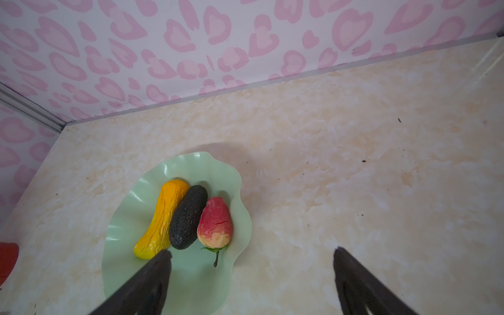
Q: Which side of the yellow-orange gourd would you tap to send it toward the middle of the picture, right or left?
A: left
Q: If the gripper was sweeping leftward in the camera view to line up with the yellow-orange gourd and stopped now, which describes its error, stopped short or overshot?
A: stopped short
